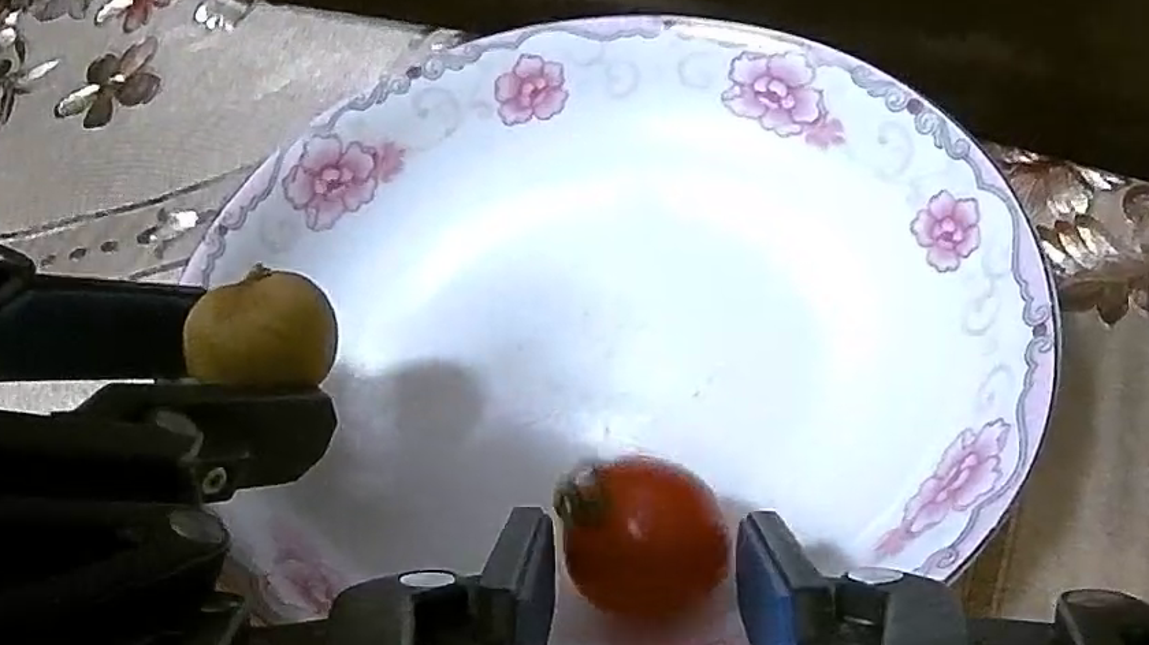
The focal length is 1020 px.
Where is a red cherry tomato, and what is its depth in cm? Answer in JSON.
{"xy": [642, 525], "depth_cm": 13.8}
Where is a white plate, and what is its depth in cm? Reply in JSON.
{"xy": [718, 248], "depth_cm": 23.2}
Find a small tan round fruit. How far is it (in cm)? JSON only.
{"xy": [263, 328], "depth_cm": 16.7}
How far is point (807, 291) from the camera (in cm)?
22.1
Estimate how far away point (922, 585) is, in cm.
9.5
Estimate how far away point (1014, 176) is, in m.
0.241
